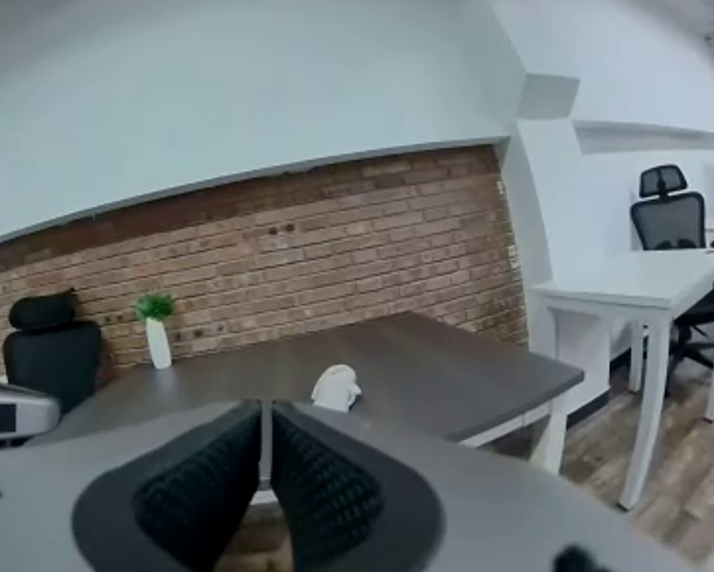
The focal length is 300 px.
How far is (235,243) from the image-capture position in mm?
1141

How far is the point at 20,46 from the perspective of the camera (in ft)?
1.937

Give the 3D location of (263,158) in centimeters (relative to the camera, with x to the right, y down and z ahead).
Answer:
(-33.6, -48.4, 102.3)

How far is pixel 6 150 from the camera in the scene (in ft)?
2.162

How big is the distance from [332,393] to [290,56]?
50.27 inches

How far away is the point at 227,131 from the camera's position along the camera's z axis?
976mm

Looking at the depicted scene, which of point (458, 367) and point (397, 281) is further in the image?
point (397, 281)

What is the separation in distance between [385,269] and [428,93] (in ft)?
2.653

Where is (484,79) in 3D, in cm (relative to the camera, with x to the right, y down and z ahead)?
(68.6, -97.4, 130.1)

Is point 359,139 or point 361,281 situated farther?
point 361,281

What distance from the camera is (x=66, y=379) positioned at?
2.626 feet

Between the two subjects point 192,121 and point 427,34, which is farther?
point 427,34

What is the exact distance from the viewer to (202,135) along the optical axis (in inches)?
37.28

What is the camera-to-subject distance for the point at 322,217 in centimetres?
123.8

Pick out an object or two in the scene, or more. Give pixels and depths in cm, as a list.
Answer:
- small white umbrella (334, 389): 60.0 cm

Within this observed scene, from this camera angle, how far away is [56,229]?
885 mm

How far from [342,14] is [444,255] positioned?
3.995 ft

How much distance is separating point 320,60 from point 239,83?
1.205 feet
